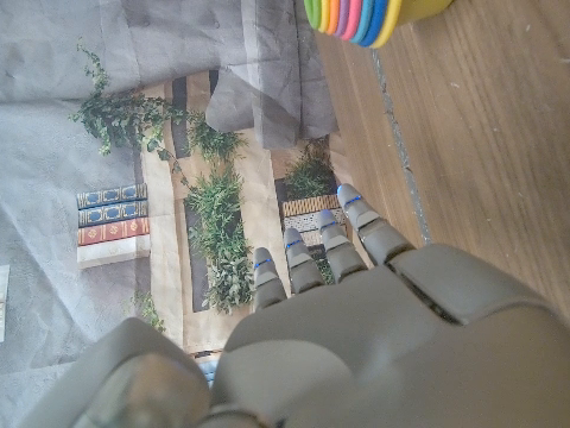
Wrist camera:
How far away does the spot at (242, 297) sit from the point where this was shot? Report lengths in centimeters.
about 50.9 centimeters
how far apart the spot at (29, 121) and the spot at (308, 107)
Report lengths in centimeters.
about 58.6 centimeters
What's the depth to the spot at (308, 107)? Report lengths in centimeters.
about 57.1 centimeters
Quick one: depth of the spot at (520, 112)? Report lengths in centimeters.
about 12.1 centimeters
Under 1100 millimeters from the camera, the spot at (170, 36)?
yes
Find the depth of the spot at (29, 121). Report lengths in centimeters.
about 60.4 centimeters
